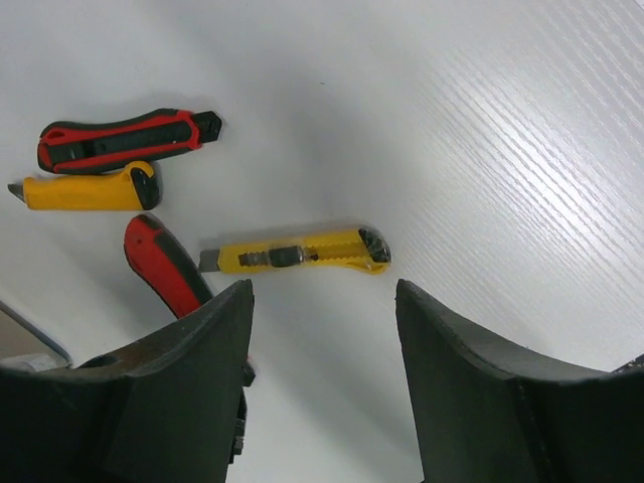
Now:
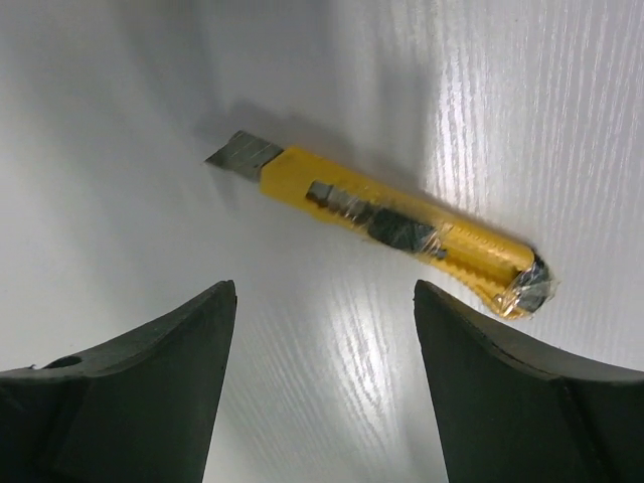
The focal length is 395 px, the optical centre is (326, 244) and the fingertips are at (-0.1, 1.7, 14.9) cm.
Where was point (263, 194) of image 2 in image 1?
[225, 274]
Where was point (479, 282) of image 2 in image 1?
[345, 260]
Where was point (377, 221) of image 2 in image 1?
[271, 258]
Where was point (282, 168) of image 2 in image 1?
[224, 258]
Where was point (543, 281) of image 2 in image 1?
[374, 239]
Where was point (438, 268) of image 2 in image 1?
[319, 264]
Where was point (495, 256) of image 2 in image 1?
[339, 241]
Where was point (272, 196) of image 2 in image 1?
[229, 273]
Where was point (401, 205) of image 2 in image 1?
[276, 244]
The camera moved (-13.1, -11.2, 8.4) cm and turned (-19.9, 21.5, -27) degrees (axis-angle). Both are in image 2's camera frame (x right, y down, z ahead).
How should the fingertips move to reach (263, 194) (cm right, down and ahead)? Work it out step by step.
Same point in image 1: (225, 274)
Lens distortion: small
Without the rotation = (225, 274) rotated by (19.9, -21.5, 27) degrees = (66, 24)
Disparity in x = 66 - 263 = -197 px
Pixels from centre = 66 - 326 = -260 px
Depth = (focal length × move right - pixels from centre × move ahead) / disparity = (395 × (-13.1) - (-260) × 8.4) / (-197) = (-5174.5 - (-2184)) / (-197) = -2990.5 / (-197) = 15.2 cm
Right of the camera = (x - centre x) × depth / focal length = (263 - 326) × 15.2 / 395 = -2.4 cm
Down from the camera = (y - centre y) × depth / focal length = (194 - 244) × 15.2 / 395 = -1.9 cm
From the fingertips = (right, down, depth) - fingertips = (-2.4, -1.9, 15.2) - (-0.1, 1.7, 14.9) = (-2.3, -3.6, 0.3) cm
If I closed now, would that point be between the fingertips? no
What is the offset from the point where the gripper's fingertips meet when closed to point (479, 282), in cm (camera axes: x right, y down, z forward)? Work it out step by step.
Same point in image 1: (345, 260)
Lens distortion: small
Without the rotation = (345, 260) rotated by (19.9, -21.5, 27) degrees = (218, 90)
Disparity in x = 218 - 479 = -261 px
Pixels from centre = 218 - 326 = -108 px
Depth = (focal length × move right - pixels from centre × move ahead) / disparity = (395 × (-13.1) - (-108) × 8.4) / (-261) = (-5174.5 - (-907.2)) / (-261) = -4267.3 / (-261) = 16.3 cm
Right of the camera = (x - centre x) × depth / focal length = (479 - 326) × 16.3 / 395 = 6.3 cm
Down from the camera = (y - centre y) × depth / focal length = (282 - 244) × 16.3 / 395 = 1.6 cm
From the fingertips = (right, down, depth) - fingertips = (6.3, 1.6, 16.3) - (-0.1, 1.7, 14.9) = (6.4, -0.1, 1.4) cm
If I closed now, would that point be between the fingertips? no
